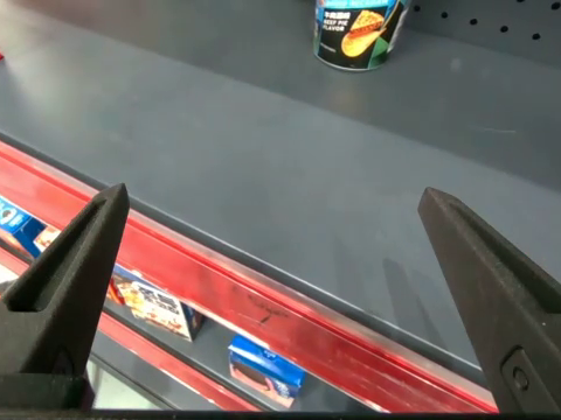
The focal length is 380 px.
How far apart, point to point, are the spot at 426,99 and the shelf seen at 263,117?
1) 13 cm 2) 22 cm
1
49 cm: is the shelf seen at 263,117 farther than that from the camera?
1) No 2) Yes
1
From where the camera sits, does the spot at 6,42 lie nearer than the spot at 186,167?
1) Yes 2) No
2
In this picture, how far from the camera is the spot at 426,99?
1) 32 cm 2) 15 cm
1
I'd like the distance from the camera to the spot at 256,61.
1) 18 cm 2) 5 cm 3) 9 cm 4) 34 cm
4
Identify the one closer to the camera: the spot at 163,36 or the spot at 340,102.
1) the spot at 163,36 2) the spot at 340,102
2
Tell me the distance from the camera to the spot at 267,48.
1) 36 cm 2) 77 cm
1
